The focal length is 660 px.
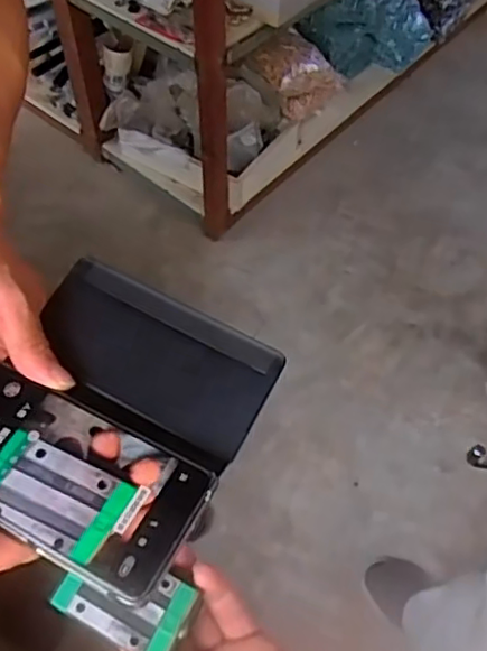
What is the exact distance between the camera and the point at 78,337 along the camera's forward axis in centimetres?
42.8

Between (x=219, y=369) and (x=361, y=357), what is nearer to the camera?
(x=219, y=369)

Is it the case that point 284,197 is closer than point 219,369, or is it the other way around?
point 219,369

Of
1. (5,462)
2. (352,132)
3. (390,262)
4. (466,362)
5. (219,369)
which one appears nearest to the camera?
(5,462)

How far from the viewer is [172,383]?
416mm

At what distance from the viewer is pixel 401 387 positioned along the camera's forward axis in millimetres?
1586

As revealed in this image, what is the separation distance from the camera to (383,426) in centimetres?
154.2

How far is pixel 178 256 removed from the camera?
181.4cm

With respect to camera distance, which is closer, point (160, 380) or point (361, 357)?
point (160, 380)

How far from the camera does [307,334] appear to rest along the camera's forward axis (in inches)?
65.71

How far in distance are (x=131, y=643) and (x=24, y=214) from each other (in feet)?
5.431

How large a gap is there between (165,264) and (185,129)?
0.393 metres

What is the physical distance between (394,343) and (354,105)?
36.52 inches

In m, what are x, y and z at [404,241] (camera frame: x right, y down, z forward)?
(0.466, -0.243, 1.883)

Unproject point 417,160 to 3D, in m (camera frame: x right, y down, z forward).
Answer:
(0.557, -0.527, 2.062)

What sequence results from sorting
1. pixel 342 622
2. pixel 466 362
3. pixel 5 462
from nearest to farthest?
pixel 5 462 < pixel 342 622 < pixel 466 362

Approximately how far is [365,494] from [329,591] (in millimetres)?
229

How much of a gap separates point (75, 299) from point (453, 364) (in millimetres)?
1372

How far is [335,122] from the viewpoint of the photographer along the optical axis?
2.090 m

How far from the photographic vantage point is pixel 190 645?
424 millimetres

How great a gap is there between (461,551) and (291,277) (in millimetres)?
778

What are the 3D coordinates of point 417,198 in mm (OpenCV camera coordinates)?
(530, -386, 1975)

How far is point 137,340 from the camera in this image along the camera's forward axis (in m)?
0.428
